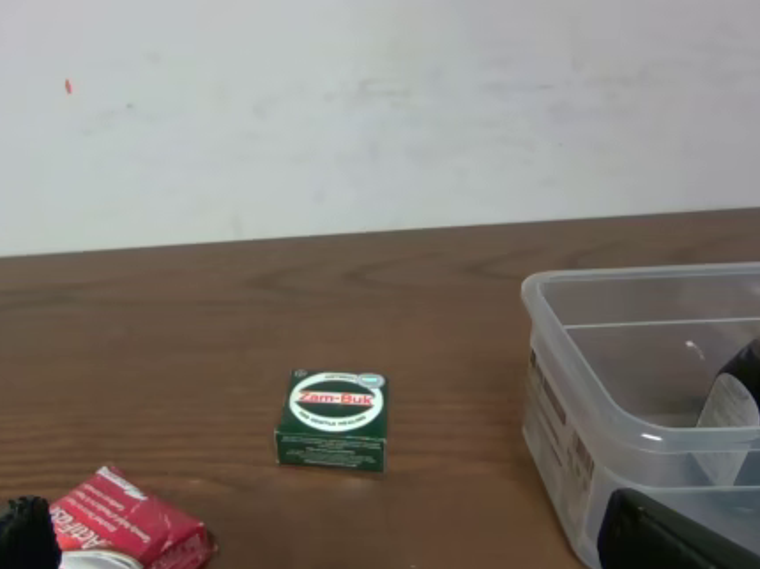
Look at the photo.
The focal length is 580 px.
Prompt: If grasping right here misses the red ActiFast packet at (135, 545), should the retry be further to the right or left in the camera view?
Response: left

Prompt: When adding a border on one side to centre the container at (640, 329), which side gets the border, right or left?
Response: right

